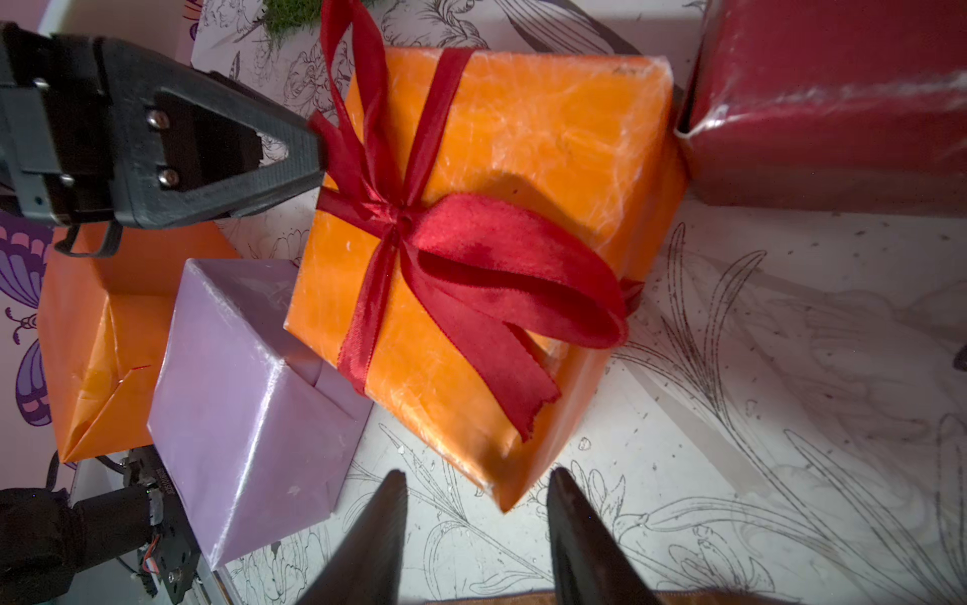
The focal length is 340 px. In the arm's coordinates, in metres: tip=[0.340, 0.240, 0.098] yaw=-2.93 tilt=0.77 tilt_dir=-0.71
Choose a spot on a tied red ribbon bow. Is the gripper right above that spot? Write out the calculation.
Tied red ribbon bow: pixel (501, 276)
Spot straight below the gripper: (496, 475)
Offset right in the picture ≈ 0.008 m
Offset up in the picture ≈ 0.056 m
Picture right, in the arm's axes = (cos(yaw), sin(yaw)) = (cos(-2.93), sin(-2.93)) = (-0.978, -0.210)
Picture up, in the arm's axes = (-sin(yaw), cos(yaw)) = (0.210, -0.978)
Move = offset right × picture right + offset up × picture up = 0.008 × (-0.978, -0.210) + 0.056 × (0.210, -0.978) = (0.004, -0.056) m
Target = tip + move = (0.340, 0.240) + (0.004, -0.056) = (0.344, 0.184) m
Distance to move = √(0.004² + (-0.056)²) = 0.056 m
Lined up (within 0.02 m)? 0.056 ≥ 0.02, so no
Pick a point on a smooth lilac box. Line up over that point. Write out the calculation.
Smooth lilac box: pixel (257, 421)
Spot straight below the gripper: (496, 475)
Offset right in the picture ≈ -0.140 m
Offset up in the picture ≈ -0.001 m
Picture right, in the arm's axes = (cos(yaw), sin(yaw)) = (cos(-2.93), sin(-2.93)) = (-0.978, -0.210)
Picture up, in the arm's axes = (-sin(yaw), cos(yaw)) = (0.210, -0.978)
Move = offset right × picture right + offset up × picture up = -0.140 × (-0.978, -0.210) + (-0.001) × (0.210, -0.978) = (0.137, 0.030) m
Target = tip + move = (0.340, 0.240) + (0.137, 0.030) = (0.477, 0.270) m
Distance to move = √(0.137² + 0.030²) = 0.140 m
Lined up already (within 0.02 m)? 0.140 ≥ 0.02, so no
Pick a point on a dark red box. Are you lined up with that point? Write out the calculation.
Dark red box: pixel (824, 118)
Spot straight below the gripper: (496, 475)
Offset right in the picture ≈ 0.082 m
Offset up in the picture ≈ 0.085 m
Picture right, in the arm's axes = (cos(yaw), sin(yaw)) = (cos(-2.93), sin(-2.93)) = (-0.978, -0.210)
Picture up, in the arm's axes = (-sin(yaw), cos(yaw)) = (0.210, -0.978)
Move = offset right × picture right + offset up × picture up = 0.082 × (-0.978, -0.210) + 0.085 × (0.210, -0.978) = (-0.062, -0.100) m
Target = tip + move = (0.340, 0.240) + (-0.062, -0.100) = (0.278, 0.140) m
Distance to move = √((-0.062)² + (-0.100)²) = 0.118 m
Lined up (within 0.02 m)? 0.118 ≥ 0.02, so no
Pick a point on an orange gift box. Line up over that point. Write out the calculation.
Orange gift box: pixel (106, 299)
Spot straight below the gripper: (496, 475)
Offset right in the picture ≈ -0.269 m
Offset up in the picture ≈ 0.062 m
Picture right, in the arm's axes = (cos(yaw), sin(yaw)) = (cos(-2.93), sin(-2.93)) = (-0.978, -0.210)
Picture up, in the arm's axes = (-sin(yaw), cos(yaw)) = (0.210, -0.978)
Move = offset right × picture right + offset up × picture up = -0.269 × (-0.978, -0.210) + 0.062 × (0.210, -0.978) = (0.276, -0.004) m
Target = tip + move = (0.340, 0.240) + (0.276, -0.004) = (0.616, 0.236) m
Distance to move = √(0.276² + (-0.004)²) = 0.276 m
Lined up already (within 0.02 m)? 0.276 ≥ 0.02, so no
